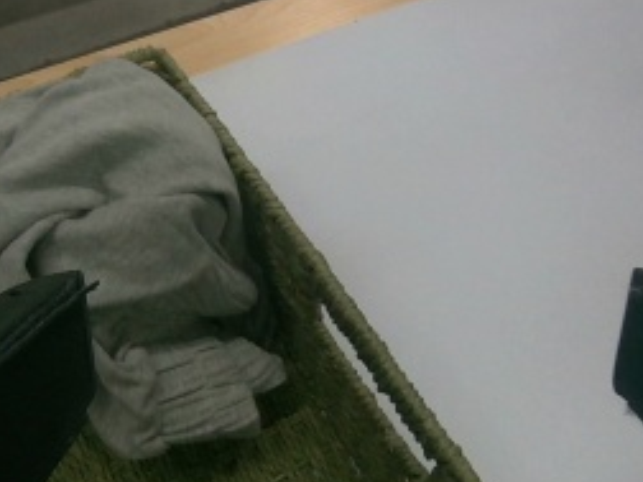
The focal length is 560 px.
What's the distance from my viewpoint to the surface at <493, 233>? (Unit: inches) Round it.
The surface at <493, 233> sits about 15in away.
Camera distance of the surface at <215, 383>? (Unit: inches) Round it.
I'd say 9in.
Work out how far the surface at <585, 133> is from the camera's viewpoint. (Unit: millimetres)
Estimated at 436mm.
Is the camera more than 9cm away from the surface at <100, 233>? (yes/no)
Yes
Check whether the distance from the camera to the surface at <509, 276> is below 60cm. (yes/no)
Yes
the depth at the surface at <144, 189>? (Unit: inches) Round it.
Depth: 8in.
